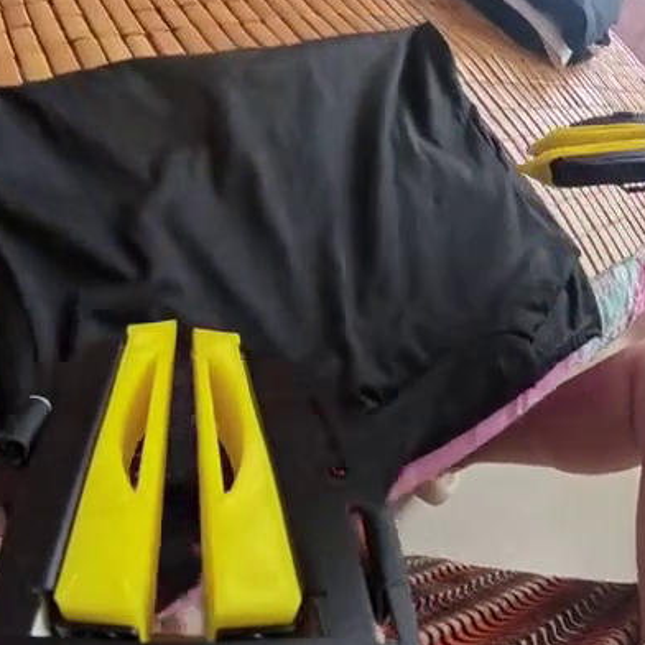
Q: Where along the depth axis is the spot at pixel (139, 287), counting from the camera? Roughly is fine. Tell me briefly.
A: The spot at pixel (139, 287) is at a depth of 27 centimetres.
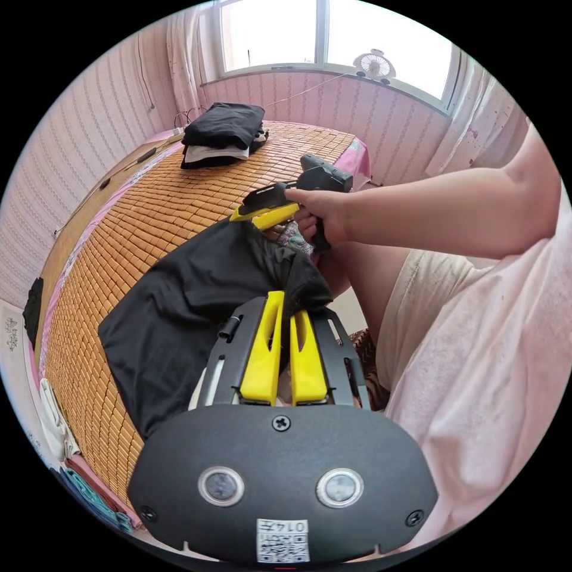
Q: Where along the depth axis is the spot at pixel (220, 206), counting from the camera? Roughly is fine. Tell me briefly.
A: The spot at pixel (220, 206) is at a depth of 44 centimetres.
